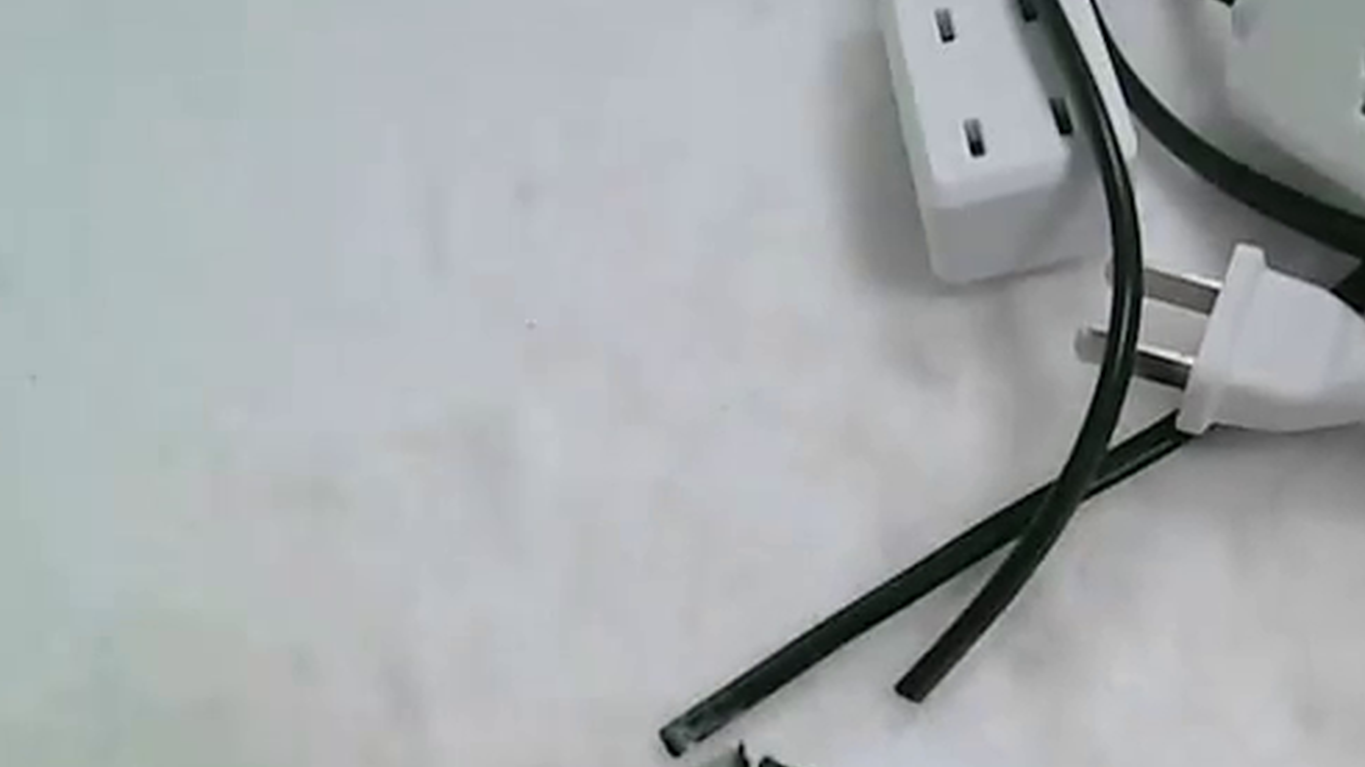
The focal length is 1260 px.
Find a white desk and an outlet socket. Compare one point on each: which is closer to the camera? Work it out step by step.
White desk: at (357, 318), depth ≈ 17.8 cm
Outlet socket: at (991, 70), depth ≈ 15.6 cm
Depths: 15.6 < 17.8
Closer to the camera: outlet socket
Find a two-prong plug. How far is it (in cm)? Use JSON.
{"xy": [1288, 357], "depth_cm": 14.1}
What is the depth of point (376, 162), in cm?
18.5
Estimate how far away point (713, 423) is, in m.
0.164
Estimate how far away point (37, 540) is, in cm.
17.8
